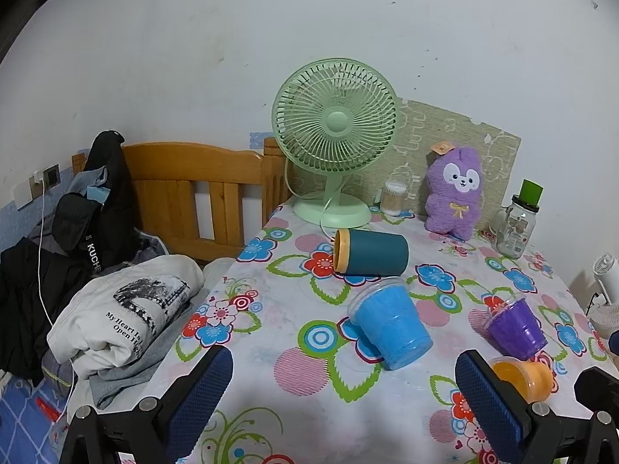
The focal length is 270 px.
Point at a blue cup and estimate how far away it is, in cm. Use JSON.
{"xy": [384, 311], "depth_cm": 26.8}
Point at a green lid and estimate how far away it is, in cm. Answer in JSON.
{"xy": [530, 193], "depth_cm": 47.3}
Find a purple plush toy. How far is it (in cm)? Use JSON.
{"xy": [452, 206], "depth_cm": 55.0}
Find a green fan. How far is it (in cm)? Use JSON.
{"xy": [335, 110], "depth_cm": 37.3}
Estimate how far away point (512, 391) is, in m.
0.073
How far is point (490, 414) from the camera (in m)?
0.073
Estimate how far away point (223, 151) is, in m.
0.592
